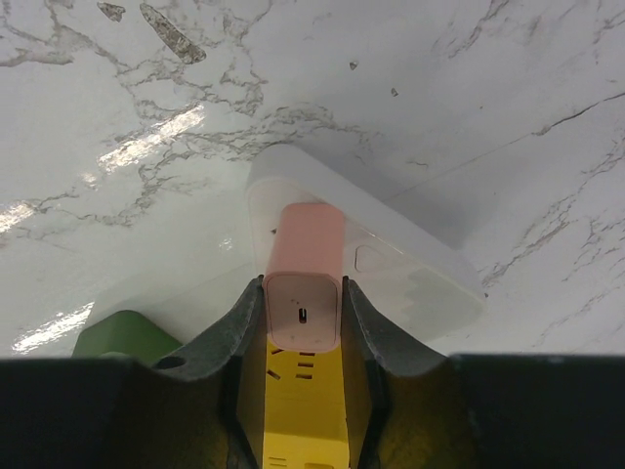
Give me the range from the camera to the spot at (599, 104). 18.5 centimetres
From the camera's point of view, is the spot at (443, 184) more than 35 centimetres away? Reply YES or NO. NO
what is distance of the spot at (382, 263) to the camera 17.3 centimetres
